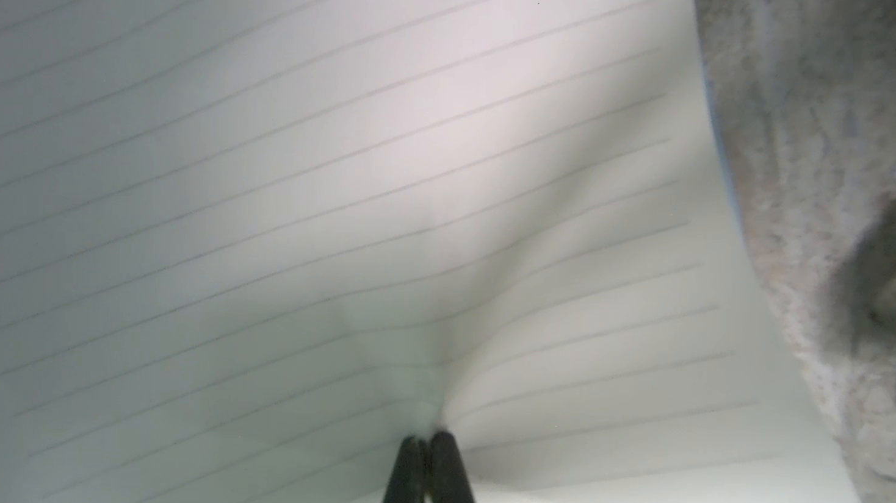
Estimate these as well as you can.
How far forward until the jaws are level with the lined page located at column 284, row 116?
approx. 0.6 in
Does aligning the hand with the lined page located at column 284, row 116 involve moving right? Reply YES or NO.
NO
